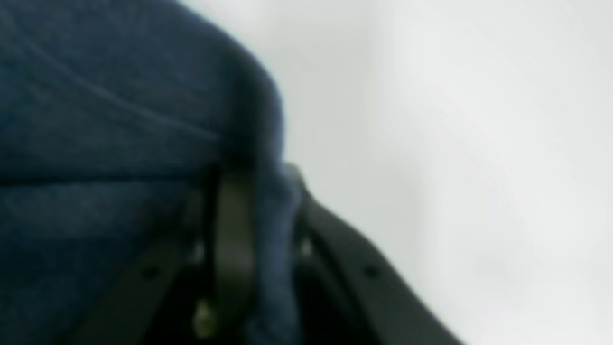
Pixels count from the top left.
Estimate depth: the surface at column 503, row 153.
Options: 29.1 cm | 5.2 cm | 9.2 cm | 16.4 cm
16.4 cm

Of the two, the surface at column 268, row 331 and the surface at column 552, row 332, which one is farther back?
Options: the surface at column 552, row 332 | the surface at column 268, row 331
the surface at column 552, row 332

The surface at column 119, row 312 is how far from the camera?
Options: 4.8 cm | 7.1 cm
7.1 cm

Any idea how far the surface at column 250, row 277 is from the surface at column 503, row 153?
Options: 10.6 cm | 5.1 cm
10.6 cm

